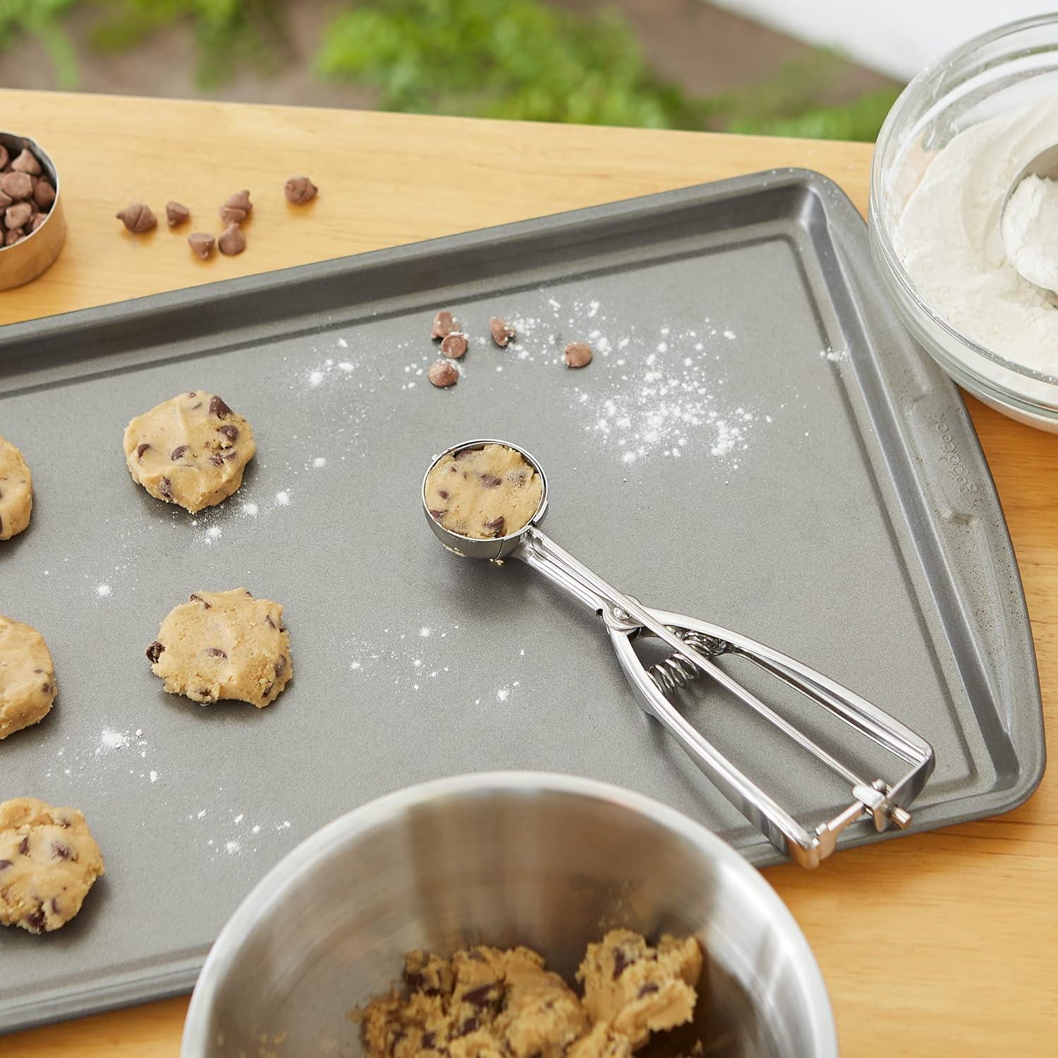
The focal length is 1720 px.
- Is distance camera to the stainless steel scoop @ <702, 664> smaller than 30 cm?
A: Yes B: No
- B
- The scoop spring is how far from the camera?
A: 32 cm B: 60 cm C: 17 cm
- B
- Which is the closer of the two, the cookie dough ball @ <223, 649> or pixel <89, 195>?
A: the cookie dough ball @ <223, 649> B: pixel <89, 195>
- A
